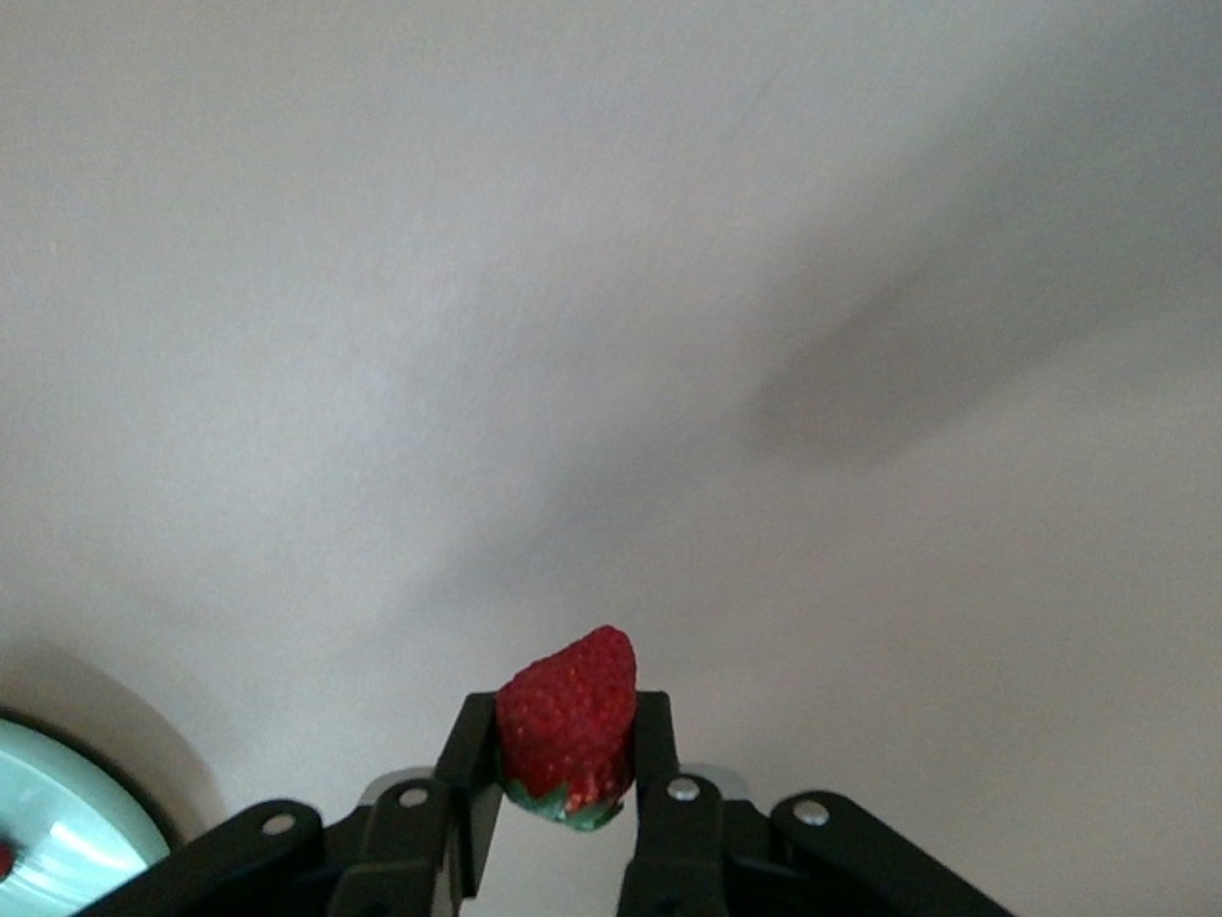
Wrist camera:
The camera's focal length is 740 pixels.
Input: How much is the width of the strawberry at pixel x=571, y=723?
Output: 1.0 inches
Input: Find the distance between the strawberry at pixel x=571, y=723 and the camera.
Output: 5.5 inches
